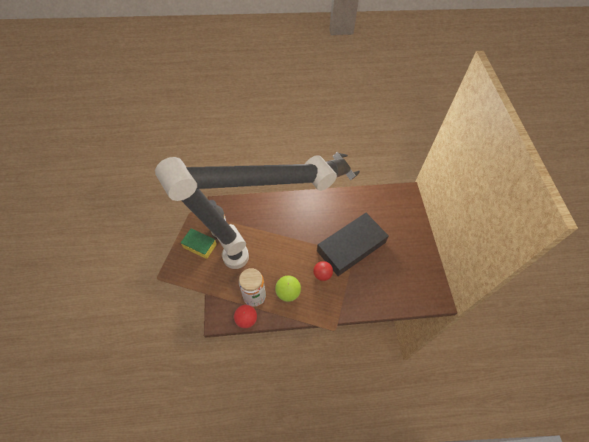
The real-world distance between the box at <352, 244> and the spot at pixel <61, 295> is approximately 162 cm.
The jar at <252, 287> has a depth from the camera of 113 cm.
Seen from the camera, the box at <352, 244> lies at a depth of 132 cm.
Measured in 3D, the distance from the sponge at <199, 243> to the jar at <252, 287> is 31 cm.
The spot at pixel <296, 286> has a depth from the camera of 122 cm.
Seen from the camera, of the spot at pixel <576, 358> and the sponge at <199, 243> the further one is the spot at pixel <576, 358>.
